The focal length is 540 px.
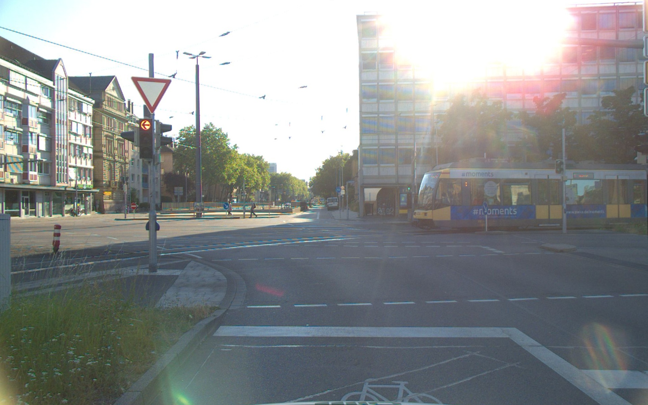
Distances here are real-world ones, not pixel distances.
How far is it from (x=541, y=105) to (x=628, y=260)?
38.6 meters

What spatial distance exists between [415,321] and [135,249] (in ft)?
42.1

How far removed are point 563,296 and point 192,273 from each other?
7.15m

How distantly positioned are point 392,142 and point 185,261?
42957 mm

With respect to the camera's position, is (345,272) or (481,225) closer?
(345,272)

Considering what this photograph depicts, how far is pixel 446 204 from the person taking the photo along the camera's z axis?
26.0m

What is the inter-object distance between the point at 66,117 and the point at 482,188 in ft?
207

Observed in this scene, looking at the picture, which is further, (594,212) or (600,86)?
(600,86)

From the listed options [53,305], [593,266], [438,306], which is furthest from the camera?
[593,266]

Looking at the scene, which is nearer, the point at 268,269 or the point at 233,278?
the point at 233,278

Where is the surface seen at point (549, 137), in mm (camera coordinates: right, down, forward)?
(19173, -5142, 47334)

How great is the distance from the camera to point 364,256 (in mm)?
15348

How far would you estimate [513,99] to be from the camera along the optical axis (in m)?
54.3

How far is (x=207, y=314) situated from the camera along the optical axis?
7.09 meters

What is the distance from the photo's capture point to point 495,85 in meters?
54.4

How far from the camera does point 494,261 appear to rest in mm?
14066

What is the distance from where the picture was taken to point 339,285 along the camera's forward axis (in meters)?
10.0

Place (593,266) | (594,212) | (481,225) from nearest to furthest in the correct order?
(593,266)
(481,225)
(594,212)

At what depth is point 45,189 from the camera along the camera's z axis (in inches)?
2596

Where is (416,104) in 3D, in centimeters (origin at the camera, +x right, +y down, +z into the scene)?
(882, -908, 5503)

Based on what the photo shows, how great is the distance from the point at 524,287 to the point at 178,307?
625 centimetres

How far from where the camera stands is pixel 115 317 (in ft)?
17.8

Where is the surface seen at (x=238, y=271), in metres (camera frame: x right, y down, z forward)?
(-2.00, 1.53, 12.04)
